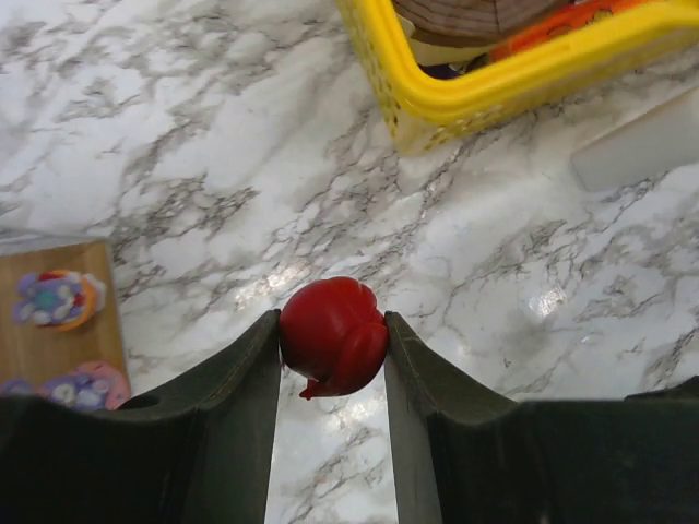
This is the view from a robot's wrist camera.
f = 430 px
Question: Work out how far the small red toy at (333, 352) is from the camera's viewpoint. Use meters. Number only.
Answer: 0.123

Question: Work out how far the spot at pixel (443, 207) is from the camera's viewpoint. Use meters. Number only.
Answer: 0.428

Question: Work out how far the marble worktop at (165, 131) is from the camera's viewpoint. Use meters. Number only.
Answer: 0.429

Question: Work out how far the yellow basket at (492, 92) is from the camera's viewpoint. Use meters. Number only.
Answer: 0.187

Question: Work out how far the spot at pixel (308, 318) is from the camera's viewpoint. Use meters. Number only.
Answer: 0.125

Question: Work out how far the spot at pixel (141, 21) is from the camera's viewpoint. Use meters. Number only.
Answer: 0.430

Question: Taking depth into account, what's the distance between the small red toy at (333, 352) and the yellow basket at (492, 92) in meters? Number only.
Answer: 0.137

